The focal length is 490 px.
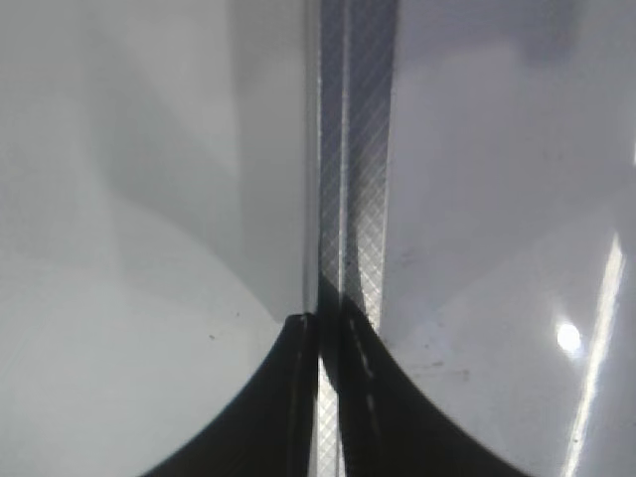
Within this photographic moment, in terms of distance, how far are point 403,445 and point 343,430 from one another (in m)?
0.039

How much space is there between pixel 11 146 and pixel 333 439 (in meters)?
0.108

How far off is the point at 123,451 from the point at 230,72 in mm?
104

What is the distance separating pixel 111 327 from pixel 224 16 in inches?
3.00

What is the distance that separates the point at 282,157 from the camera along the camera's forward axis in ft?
0.358

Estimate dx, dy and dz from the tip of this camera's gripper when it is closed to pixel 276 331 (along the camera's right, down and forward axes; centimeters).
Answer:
(-1.3, -0.7, 0.6)

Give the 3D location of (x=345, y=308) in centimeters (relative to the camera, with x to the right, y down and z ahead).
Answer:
(0.7, 2.2, 12.1)

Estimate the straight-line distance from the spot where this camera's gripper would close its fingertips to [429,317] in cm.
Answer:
3.0

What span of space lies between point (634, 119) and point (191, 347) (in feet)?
0.393

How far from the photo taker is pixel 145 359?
0.404 ft

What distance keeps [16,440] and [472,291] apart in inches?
4.88

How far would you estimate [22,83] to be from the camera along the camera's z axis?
0.097m

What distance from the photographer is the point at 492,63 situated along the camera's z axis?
106mm

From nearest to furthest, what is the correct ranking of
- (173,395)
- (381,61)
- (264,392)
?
(264,392) < (381,61) < (173,395)

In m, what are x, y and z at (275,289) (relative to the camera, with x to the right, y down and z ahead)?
(-0.010, 0.017, 0.121)

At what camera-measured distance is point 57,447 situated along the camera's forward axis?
5.09 inches

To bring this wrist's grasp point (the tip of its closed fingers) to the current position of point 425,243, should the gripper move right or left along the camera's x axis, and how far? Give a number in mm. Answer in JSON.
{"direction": "right", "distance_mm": 24}

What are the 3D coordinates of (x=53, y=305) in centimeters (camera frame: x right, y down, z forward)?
(-6.1, 1.9, 11.4)

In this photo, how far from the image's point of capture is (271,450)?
0.215ft

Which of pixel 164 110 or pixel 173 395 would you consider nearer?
pixel 164 110

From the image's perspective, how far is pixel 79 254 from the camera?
0.111 metres

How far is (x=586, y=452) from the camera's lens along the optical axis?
6.08 inches

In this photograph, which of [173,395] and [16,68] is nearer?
[16,68]

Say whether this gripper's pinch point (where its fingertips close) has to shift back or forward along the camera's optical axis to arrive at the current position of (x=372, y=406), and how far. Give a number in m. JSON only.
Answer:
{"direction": "back", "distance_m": 0.042}

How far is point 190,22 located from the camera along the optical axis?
0.097m

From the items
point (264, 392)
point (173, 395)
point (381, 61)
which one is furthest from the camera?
point (173, 395)

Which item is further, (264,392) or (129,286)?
(129,286)
